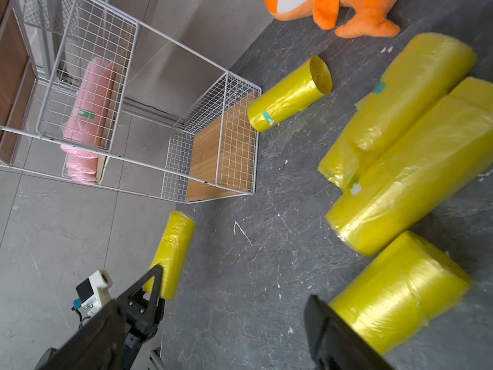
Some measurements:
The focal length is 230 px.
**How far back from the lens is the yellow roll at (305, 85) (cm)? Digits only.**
30.0

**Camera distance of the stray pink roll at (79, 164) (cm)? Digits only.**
40.4

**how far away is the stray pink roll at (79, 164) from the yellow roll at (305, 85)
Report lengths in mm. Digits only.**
383

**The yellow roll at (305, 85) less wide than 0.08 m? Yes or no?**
Yes.

